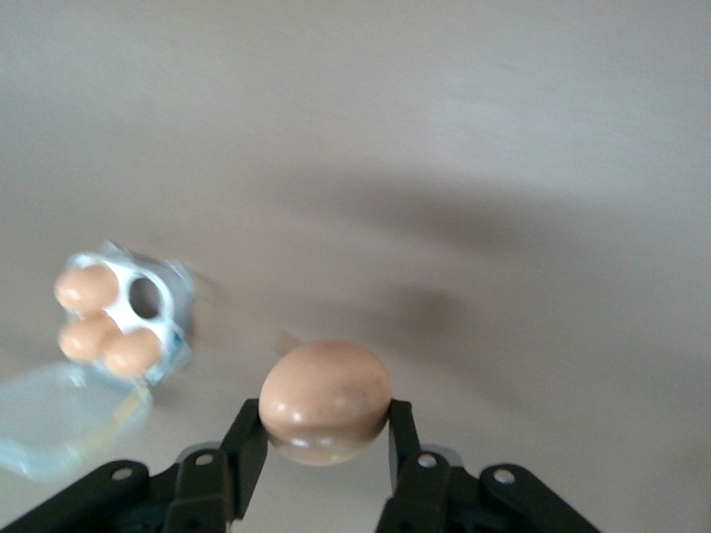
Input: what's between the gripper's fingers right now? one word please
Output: egg
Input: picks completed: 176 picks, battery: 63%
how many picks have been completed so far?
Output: 176 picks
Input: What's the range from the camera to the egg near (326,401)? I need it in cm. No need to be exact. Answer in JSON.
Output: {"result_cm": 13}
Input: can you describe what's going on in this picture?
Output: a black two-fingered gripper is over a plain grey-beige surface with a brown egg between its fingers. off to the left there's a small carton with three more brown eggs and one empty slot, and a clear plastic piece that looks like its lid sits next to it.
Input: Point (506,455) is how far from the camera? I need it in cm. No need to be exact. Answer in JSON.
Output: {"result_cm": 33}
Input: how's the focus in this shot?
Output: it's a bit soft, with the background looking blurry.
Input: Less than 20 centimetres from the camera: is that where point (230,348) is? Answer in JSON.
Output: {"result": false}
